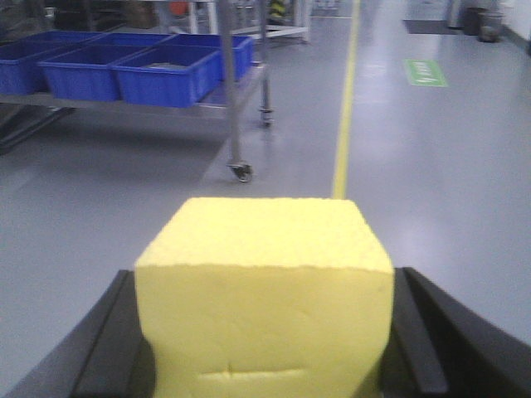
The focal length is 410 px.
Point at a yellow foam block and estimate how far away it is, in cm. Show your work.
Position in the image: (265, 248)
Edges: (137, 297), (392, 297)
Span in pixels = 392 - 137 = 255 px
Physical span ~ 5.3 cm
Distance from the camera = focal length * physical span / span in pixels = 410 * 5.3 / 255 = 8.5 cm
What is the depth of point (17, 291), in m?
1.420
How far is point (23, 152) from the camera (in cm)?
233.3
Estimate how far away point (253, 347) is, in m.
0.086
